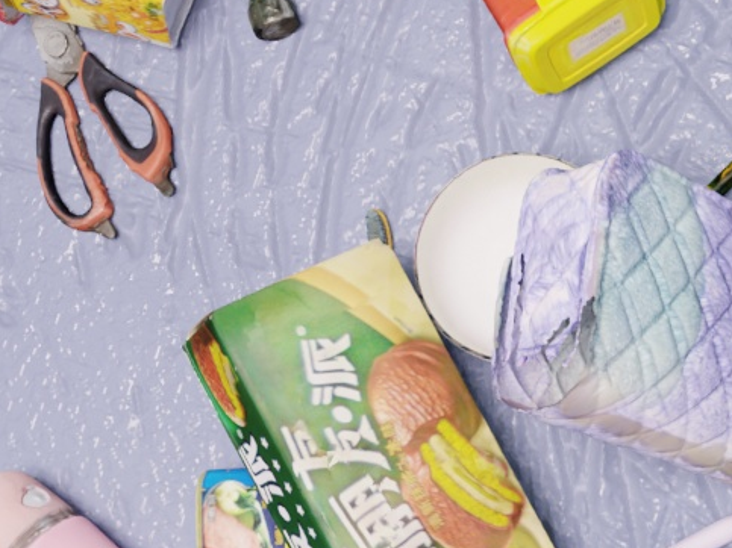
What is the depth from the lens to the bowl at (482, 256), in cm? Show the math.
Edge pixels: (541, 155), (460, 348)
Actual size across the view ≈ 11.7 cm
Apparent size = √((541 − 460)² + (348 − 155)²) = 209 px
Focal length ≈ 1390 px
Depth = focal length × actual size / apparent size = 1390 × 11.7 / 209 = 77.8 cm
